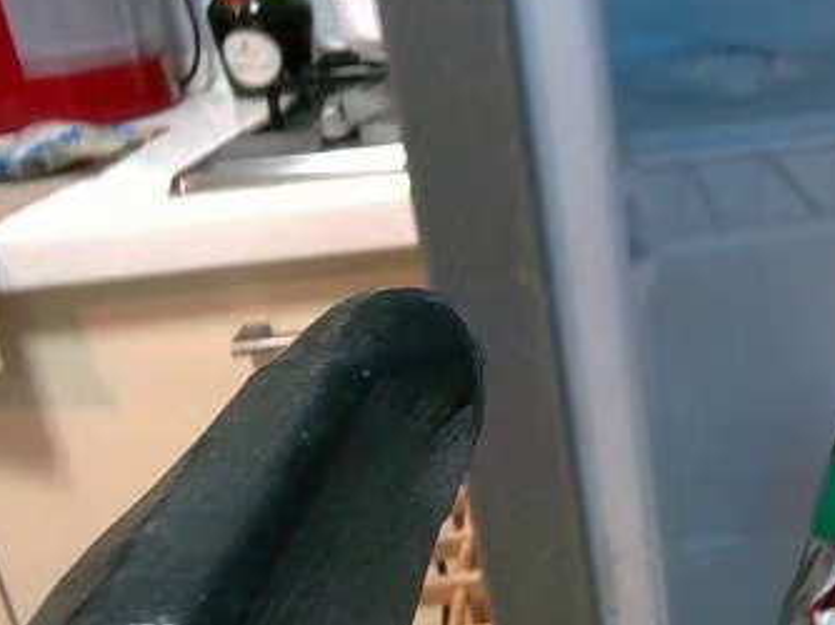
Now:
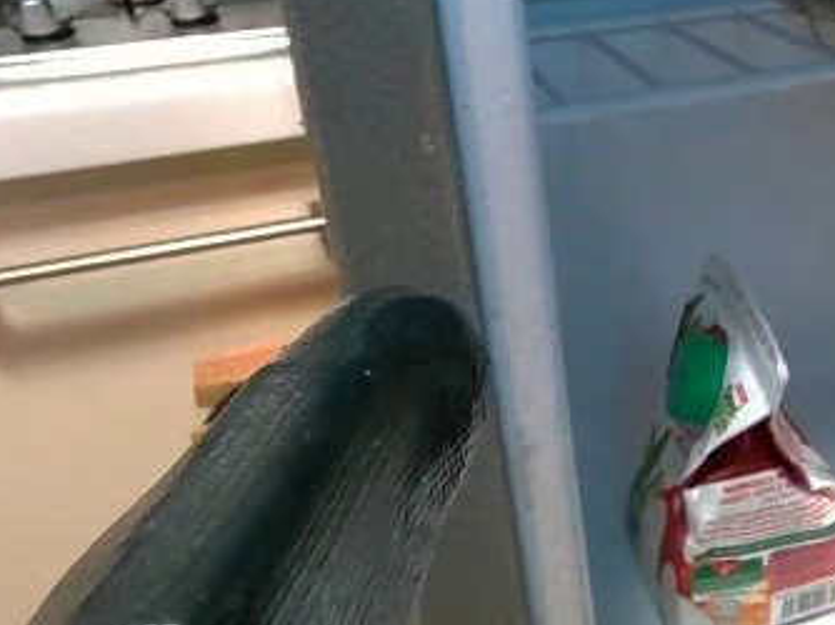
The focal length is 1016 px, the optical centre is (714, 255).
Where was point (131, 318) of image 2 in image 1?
hidden
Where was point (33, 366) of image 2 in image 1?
hidden
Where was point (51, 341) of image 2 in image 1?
hidden
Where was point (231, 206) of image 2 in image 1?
hidden
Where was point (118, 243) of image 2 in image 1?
hidden
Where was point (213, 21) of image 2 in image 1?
hidden
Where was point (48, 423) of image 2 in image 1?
hidden
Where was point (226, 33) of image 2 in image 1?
hidden
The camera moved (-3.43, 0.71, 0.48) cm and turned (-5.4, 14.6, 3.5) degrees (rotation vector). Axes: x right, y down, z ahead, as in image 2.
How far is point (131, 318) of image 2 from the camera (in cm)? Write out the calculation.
Match in image 1: hidden, so can't triangulate
Depth by eye ~ 57.1 cm
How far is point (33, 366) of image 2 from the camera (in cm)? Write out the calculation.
Match in image 1: hidden, so can't triangulate
Depth by eye ~ 56.0 cm
